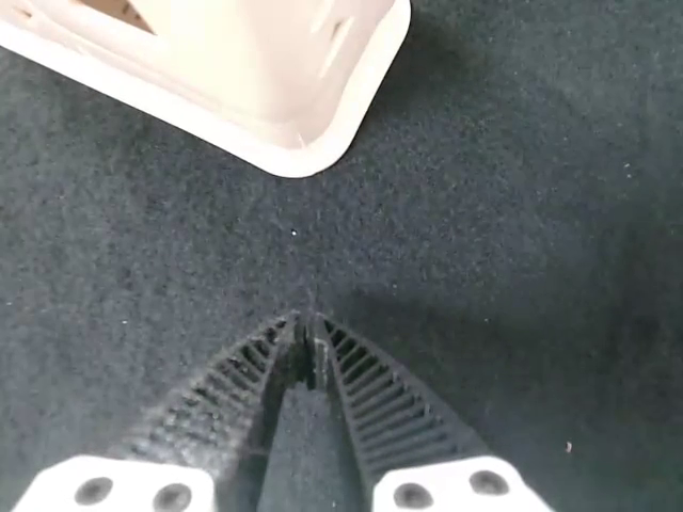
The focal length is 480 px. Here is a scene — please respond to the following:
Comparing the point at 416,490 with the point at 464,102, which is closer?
the point at 416,490

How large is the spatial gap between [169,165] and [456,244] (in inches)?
3.81

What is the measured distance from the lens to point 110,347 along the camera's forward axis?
0.502 ft

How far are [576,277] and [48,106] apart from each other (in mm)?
181

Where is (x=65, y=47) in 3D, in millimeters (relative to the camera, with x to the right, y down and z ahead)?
(-95, -70, 161)

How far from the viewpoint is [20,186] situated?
16.0cm

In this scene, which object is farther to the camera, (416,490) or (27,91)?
(27,91)

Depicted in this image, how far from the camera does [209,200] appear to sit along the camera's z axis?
15.7 centimetres

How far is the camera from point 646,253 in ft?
0.49

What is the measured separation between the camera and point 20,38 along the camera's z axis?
162mm

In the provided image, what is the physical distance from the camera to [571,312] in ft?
0.49

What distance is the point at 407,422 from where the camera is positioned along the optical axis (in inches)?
3.68

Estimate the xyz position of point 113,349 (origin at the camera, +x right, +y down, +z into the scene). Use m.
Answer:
(-0.075, 0.029, 0.153)

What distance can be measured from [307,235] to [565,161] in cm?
8.5

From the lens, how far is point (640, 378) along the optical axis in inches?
5.74

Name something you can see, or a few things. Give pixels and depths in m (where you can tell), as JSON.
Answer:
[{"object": "cream plastic basket", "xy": [267, 96]}, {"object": "black fuzzy bench", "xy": [513, 212], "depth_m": 0.152}]

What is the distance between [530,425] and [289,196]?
102 millimetres
